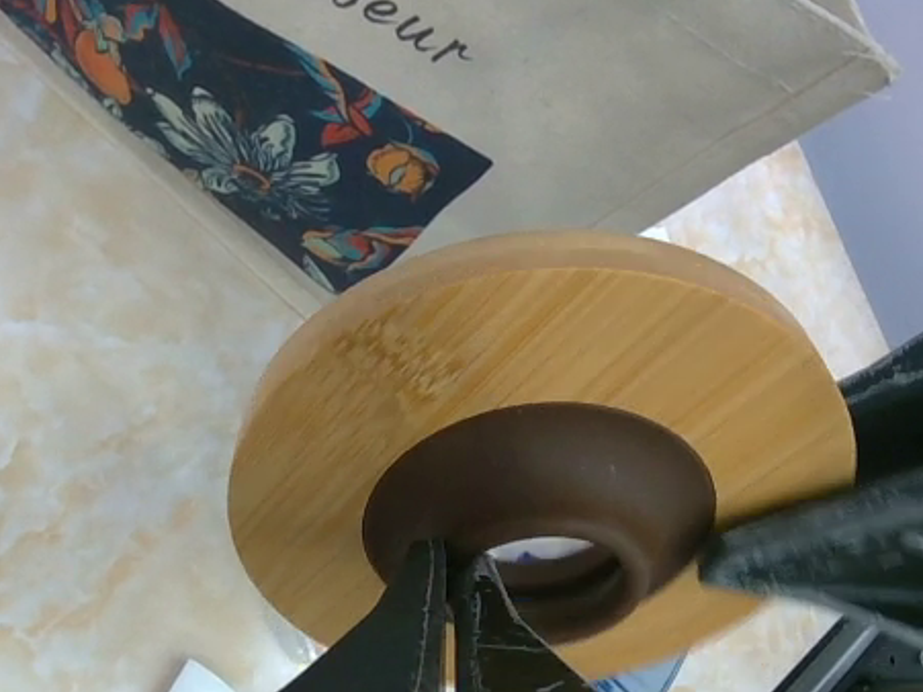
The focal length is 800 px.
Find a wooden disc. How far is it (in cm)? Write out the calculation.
Pixel: (631, 324)
Endpoints: (230, 492), (797, 324)
Size in the image = √((797 − 230)² + (492 − 324)²) = 591 px
Physical size ≈ 10.1 cm
Distance from the camera = focal length × physical size / size in the image = 800 × 10.1 / 591 = 13.7 cm
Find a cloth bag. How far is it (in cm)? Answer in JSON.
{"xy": [367, 119], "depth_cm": 25.6}
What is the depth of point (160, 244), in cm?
35.4
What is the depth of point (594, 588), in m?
0.160
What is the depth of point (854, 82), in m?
0.203
